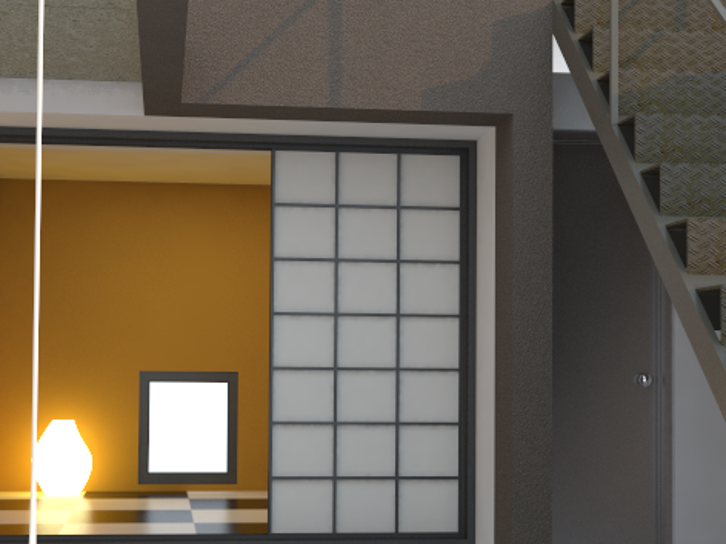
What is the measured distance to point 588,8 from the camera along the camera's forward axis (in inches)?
225

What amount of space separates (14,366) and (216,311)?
4.50 feet

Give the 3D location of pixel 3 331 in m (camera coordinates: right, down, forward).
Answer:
(-2.36, 0.39, 8.87)

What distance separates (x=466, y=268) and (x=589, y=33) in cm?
145

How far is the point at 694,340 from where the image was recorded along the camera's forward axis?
14.1ft

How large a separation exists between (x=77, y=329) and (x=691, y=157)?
5092 mm

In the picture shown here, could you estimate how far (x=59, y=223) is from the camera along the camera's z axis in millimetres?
8974

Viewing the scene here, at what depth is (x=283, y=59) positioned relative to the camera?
5749mm

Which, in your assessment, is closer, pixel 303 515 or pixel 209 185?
pixel 303 515

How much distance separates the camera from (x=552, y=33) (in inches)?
233

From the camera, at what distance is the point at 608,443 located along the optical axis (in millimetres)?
6264

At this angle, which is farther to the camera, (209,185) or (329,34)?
(209,185)

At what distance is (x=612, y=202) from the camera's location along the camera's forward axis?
6.35 m

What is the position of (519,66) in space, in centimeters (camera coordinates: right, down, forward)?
(67, -88, 590)

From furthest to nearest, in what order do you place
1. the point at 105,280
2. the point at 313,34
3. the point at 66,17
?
the point at 105,280 > the point at 313,34 > the point at 66,17

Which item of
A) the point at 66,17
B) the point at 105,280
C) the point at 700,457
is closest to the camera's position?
the point at 66,17

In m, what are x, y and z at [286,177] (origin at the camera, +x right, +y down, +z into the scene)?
(-0.37, -0.45, 6.50)

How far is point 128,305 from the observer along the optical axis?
900 centimetres

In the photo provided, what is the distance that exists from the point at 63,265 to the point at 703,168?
17.4 feet

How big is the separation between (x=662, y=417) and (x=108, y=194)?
14.1 ft

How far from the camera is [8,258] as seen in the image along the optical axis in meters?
8.91

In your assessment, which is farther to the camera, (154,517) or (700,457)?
(154,517)

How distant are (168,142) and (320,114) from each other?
34.8 inches
